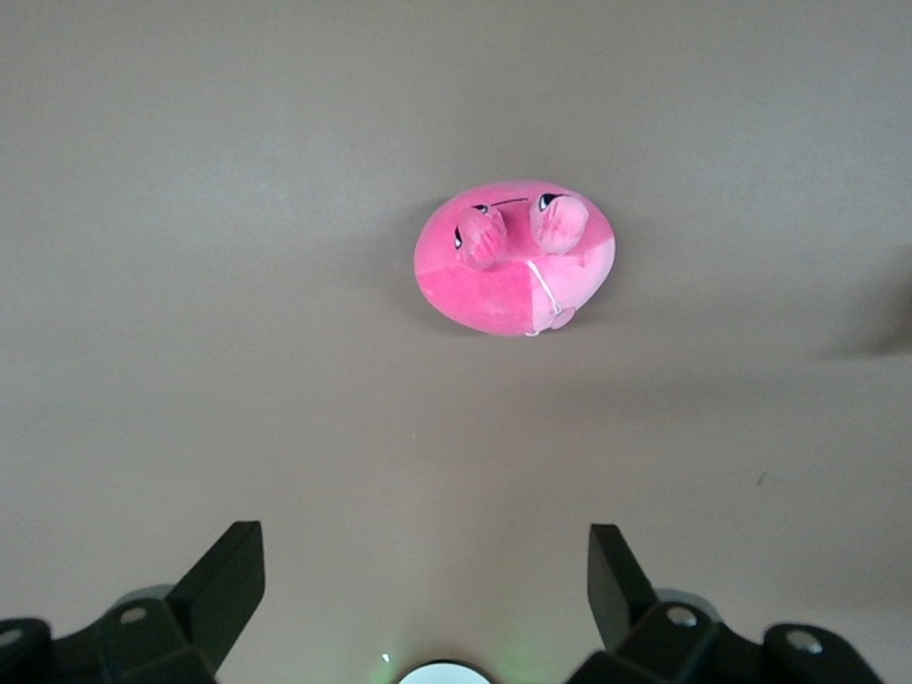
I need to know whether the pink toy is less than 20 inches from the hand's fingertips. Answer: yes
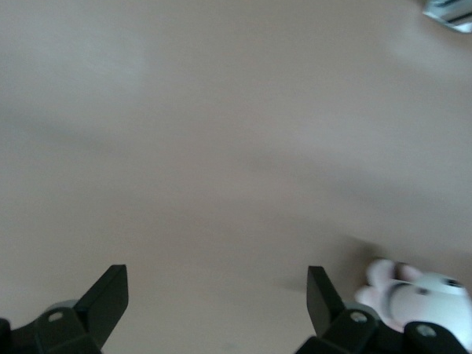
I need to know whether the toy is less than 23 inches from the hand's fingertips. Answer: yes
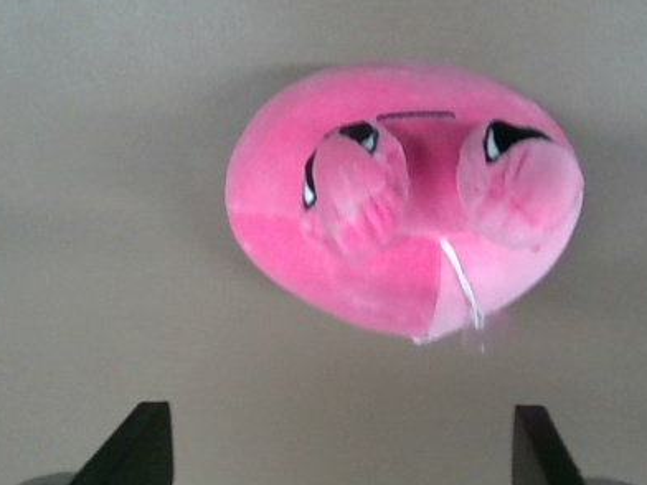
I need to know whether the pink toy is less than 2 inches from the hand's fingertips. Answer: no
